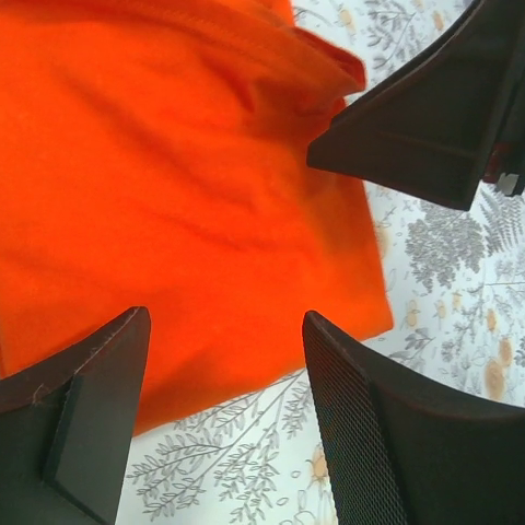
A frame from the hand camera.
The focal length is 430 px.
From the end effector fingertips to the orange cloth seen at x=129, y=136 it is 9 cm.
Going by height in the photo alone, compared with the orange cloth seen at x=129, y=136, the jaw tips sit lower.
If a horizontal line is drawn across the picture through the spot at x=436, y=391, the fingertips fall above it.
